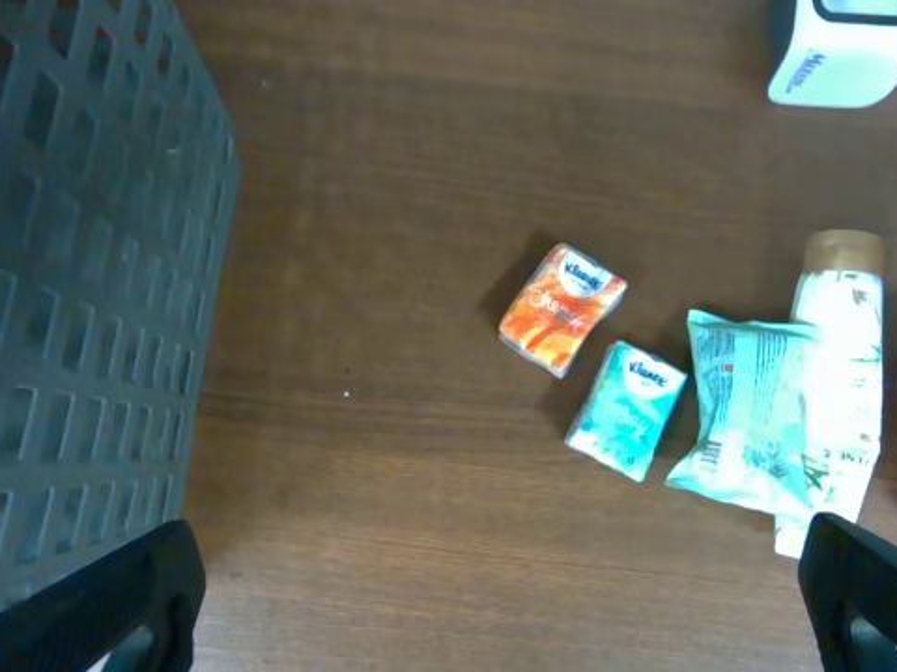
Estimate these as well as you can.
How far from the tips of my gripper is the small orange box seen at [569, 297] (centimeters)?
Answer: 30.9 centimeters
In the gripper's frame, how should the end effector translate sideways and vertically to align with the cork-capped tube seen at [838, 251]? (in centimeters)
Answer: right by 21.3 centimeters, then down by 4.9 centimeters
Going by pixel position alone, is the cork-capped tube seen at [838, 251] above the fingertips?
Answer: yes
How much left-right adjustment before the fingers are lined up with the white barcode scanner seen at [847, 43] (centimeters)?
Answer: right by 22.8 centimeters
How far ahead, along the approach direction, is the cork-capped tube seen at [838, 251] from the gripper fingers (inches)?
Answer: 11.9 inches
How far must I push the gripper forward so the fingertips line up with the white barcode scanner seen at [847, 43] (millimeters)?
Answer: 378 millimeters
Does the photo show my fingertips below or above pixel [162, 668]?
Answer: above
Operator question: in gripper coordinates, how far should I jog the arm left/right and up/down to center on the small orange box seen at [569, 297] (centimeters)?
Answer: right by 4.0 centimeters, then down by 7.9 centimeters
